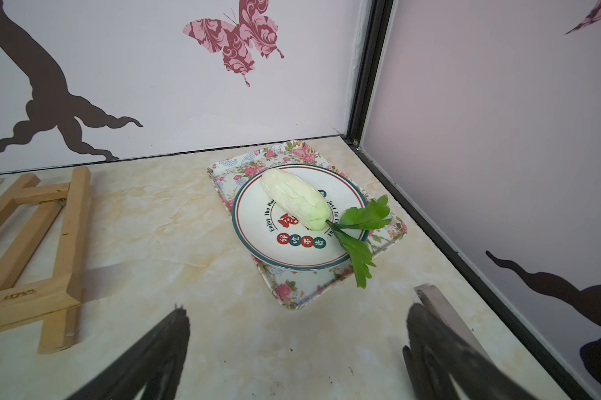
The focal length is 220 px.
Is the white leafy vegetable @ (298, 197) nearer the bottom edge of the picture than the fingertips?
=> No.
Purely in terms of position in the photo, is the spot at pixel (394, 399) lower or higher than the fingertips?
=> Lower.
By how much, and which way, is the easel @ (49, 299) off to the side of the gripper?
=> 235 millimeters to the left.
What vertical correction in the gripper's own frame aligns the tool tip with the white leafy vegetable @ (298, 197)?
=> 62 millimeters down.
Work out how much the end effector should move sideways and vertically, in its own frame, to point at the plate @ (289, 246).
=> 14 millimeters to the left, 113 millimeters down.
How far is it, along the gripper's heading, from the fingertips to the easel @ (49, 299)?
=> Approximately 82 millimeters.
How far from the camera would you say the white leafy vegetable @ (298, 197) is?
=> Approximately 322 millimeters.
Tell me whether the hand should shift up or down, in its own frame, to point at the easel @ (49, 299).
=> Down.
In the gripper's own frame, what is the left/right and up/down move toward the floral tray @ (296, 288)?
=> 4 millimeters to the left, 126 millimeters down.
